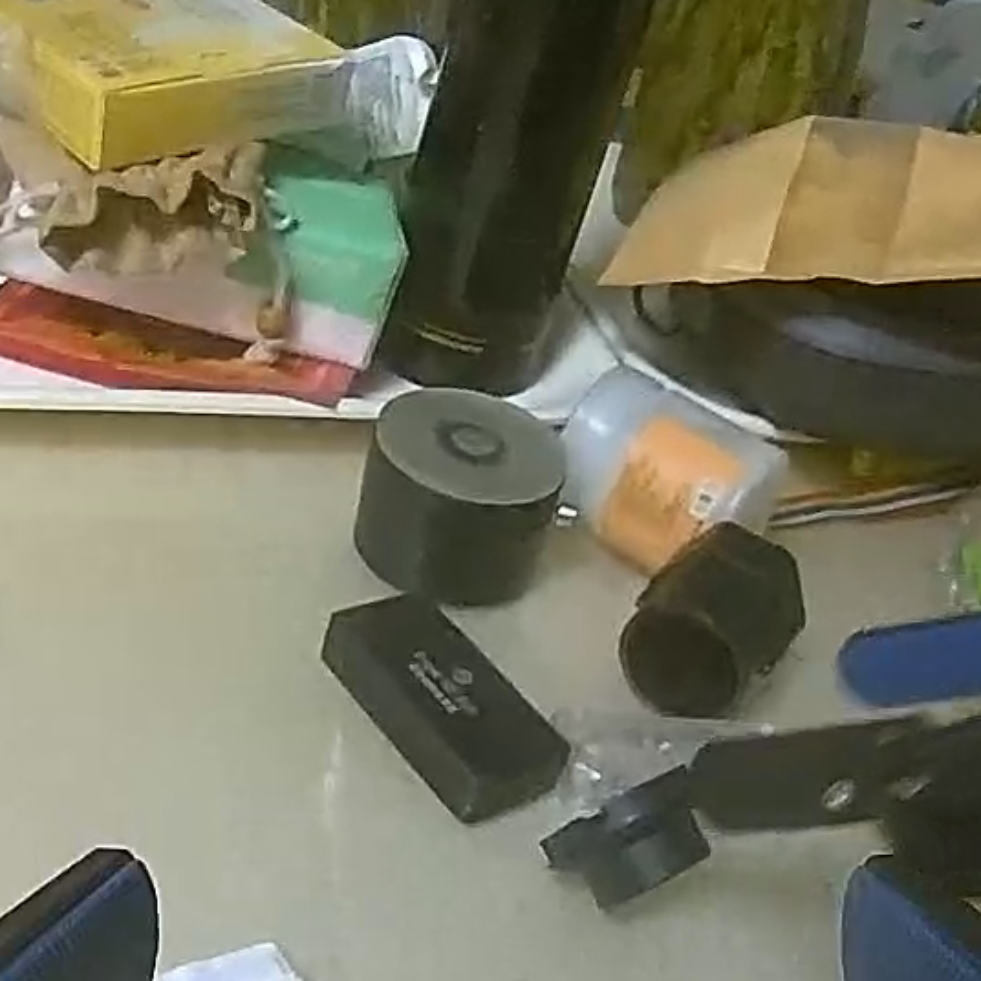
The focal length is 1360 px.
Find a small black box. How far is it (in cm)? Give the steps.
Pixel: (396, 656)
Opposite edges: (394, 746), (490, 660)
Span in pixels = sqrt((490 - 394)^2 + (746 - 660)^2) = 129 px
Real span ≈ 3.4 cm
Depth = focal length * real span / span in pixels = 1360 * 3.4 / 129 = 35.8 cm
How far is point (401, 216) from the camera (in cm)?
47.6
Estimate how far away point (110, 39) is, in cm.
41.4
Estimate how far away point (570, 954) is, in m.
0.307
